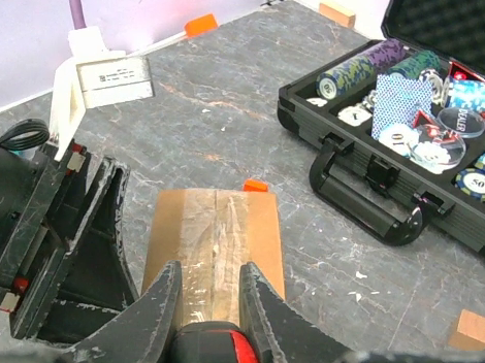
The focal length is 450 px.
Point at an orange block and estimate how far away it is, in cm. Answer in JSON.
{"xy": [200, 25], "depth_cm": 76.7}
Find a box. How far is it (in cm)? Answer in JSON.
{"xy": [216, 233], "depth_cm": 32.6}
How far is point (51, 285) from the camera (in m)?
0.217
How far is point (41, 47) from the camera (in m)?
0.698
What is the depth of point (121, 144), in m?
0.581
